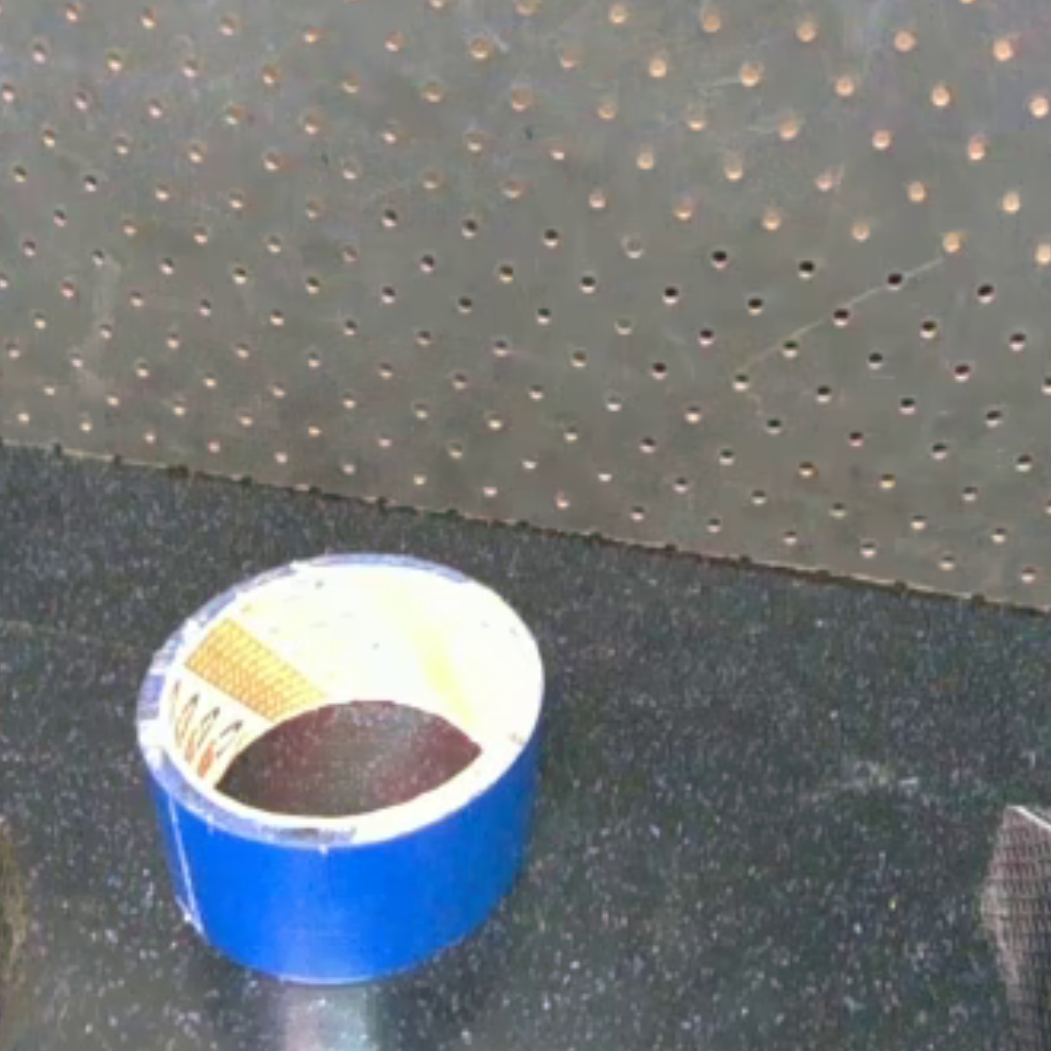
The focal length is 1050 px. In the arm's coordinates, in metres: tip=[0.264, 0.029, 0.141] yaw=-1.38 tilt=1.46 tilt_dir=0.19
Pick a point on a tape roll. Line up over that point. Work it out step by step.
Tape roll: pixel (345, 762)
Spot straight below the gripper: below the image
Gap right in the image ~ -0.038 m
Gap up in the image ~ 0.123 m
Image right, in the arm's axes = (cos(yaw), sin(yaw)) = (cos(-1.38), sin(-1.38)) = (0.190, -0.982)
Image up, in the arm's axes = (-sin(yaw), cos(yaw)) = (0.982, 0.190)
Move = gap right * image right + gap up * image up = -0.038 * (0.190, -0.982) + 0.123 * (0.982, 0.190) = (0.114, 0.061) m
New position = tip + move = (0.264, 0.029) + (0.114, 0.061) = (0.378, 0.090) m
Length of the move = sqrt(0.114**2 + 0.061**2) = 0.129 m
Lined up already (within 0.02 m)? 0.129 >= 0.02, so no
